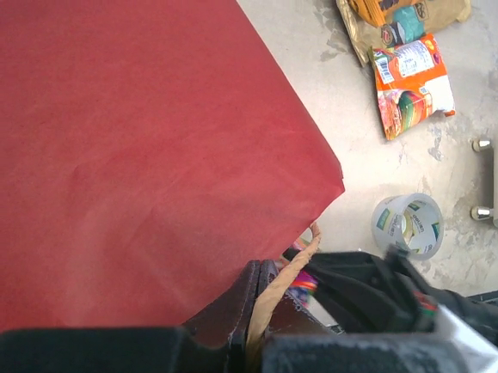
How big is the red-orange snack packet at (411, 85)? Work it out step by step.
Real size ≈ 11.5 cm
Opposite edges: (401, 46), (420, 120)
Size in pixels = √((420 - 401)² + (120 - 46)²) = 76 px
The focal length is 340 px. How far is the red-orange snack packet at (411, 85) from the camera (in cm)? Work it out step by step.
Depth = focal length · real size / size in pixels = 340 · 11.5 / 76 = 51.4 cm
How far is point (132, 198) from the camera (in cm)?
17.1
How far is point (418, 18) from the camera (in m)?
0.525
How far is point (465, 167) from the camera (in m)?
0.592
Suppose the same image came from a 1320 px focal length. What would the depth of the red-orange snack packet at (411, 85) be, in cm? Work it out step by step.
Depth = focal length · real size / size in pixels = 1320 · 11.5 / 76 = 199.7 cm
